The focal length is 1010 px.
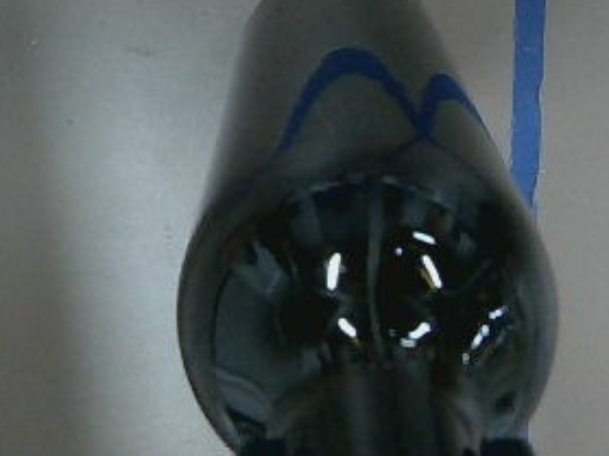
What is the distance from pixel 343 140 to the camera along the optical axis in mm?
176

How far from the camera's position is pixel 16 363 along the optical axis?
0.378m

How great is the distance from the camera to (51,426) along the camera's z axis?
1.268ft

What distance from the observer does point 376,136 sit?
0.178 m

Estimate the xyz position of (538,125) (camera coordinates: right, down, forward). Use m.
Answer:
(0.079, -0.035, 0.339)

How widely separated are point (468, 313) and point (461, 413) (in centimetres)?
1.9

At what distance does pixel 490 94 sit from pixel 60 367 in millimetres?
184

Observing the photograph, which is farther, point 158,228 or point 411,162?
point 158,228

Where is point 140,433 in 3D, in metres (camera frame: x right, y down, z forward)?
(-0.061, 0.076, 0.386)

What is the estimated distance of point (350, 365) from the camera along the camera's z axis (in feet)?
0.503

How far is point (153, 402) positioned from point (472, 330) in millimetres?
240

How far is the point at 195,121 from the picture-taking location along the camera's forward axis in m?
0.344

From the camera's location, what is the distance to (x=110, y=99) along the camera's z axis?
1.124 feet

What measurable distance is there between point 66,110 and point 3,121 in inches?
0.89

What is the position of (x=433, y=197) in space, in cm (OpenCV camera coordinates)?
(2.1, -0.5, 16.4)

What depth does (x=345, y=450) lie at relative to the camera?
5.36 inches

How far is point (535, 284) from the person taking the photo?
0.566 ft

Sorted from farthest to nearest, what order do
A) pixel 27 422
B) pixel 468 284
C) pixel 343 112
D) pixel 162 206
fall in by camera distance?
pixel 27 422
pixel 162 206
pixel 343 112
pixel 468 284

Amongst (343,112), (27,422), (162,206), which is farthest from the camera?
(27,422)

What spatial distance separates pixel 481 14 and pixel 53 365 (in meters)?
0.199

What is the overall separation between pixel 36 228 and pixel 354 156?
0.710ft

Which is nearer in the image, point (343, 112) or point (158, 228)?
point (343, 112)

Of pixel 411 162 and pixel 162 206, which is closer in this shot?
pixel 411 162
